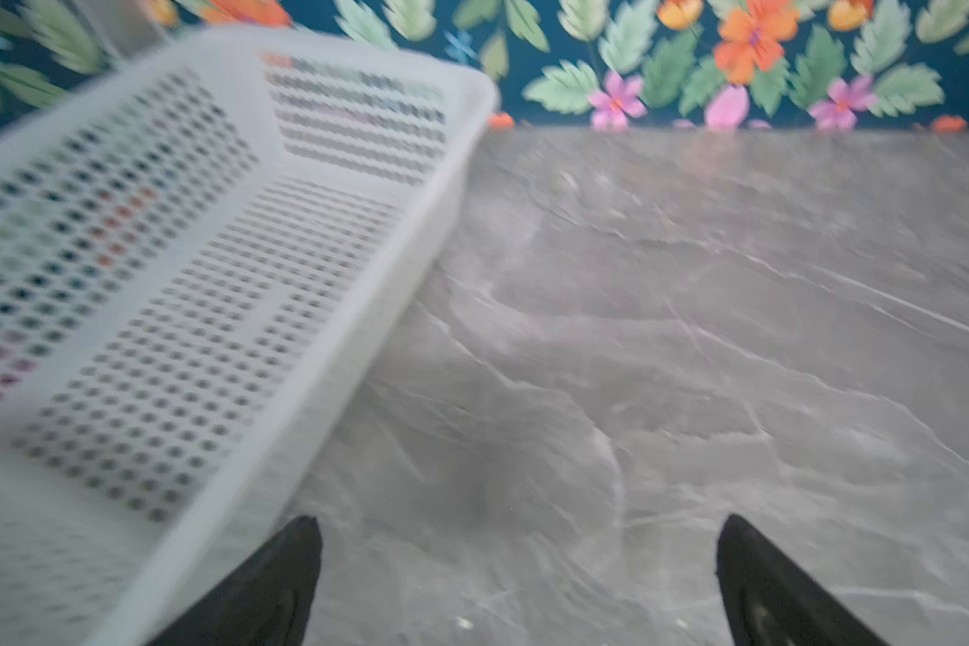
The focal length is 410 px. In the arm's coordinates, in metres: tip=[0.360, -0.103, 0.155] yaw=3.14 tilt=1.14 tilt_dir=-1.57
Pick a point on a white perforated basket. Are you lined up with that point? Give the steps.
White perforated basket: pixel (206, 225)
Going straight down, the gripper lands at: (517, 602)
Error right in the image ≈ -0.246 m
Error up in the image ≈ 0.232 m
Image right, in the arm's axes = (cos(yaw), sin(yaw)) = (cos(3.14), sin(3.14)) = (-1.000, 0.002)
Image up, in the arm's axes = (-sin(yaw), cos(yaw)) = (-0.002, -1.000)
Move = error right × image right + error up × image up = -0.246 × (-1.000, 0.002) + 0.232 × (-0.002, -1.000) = (0.246, -0.232) m
New position = tip + move = (0.360, -0.103) + (0.246, -0.232) = (0.606, -0.335) m
Distance to move = √(0.246² + (-0.232)²) = 0.338 m
Lined up (within 0.02 m)? 0.338 ≥ 0.02, so no
